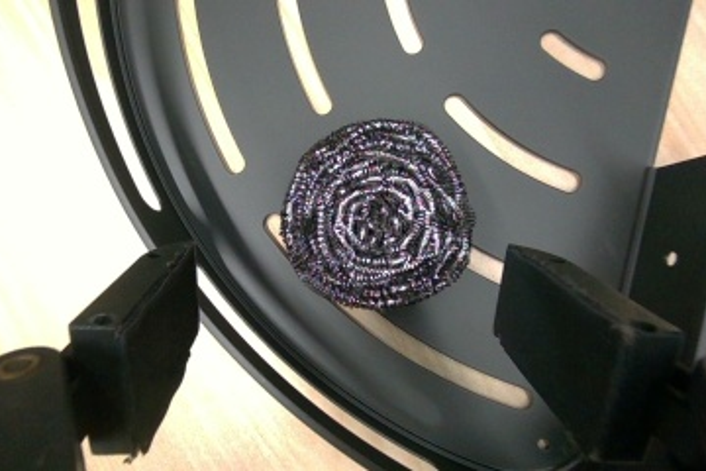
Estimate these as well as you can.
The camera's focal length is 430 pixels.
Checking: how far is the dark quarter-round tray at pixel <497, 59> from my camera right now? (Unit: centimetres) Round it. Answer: about 15 centimetres
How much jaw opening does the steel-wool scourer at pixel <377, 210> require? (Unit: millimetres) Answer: about 55 millimetres
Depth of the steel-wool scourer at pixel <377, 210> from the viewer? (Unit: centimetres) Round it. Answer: about 12 centimetres
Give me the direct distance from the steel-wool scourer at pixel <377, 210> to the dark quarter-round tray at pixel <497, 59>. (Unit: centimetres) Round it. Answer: about 8 centimetres
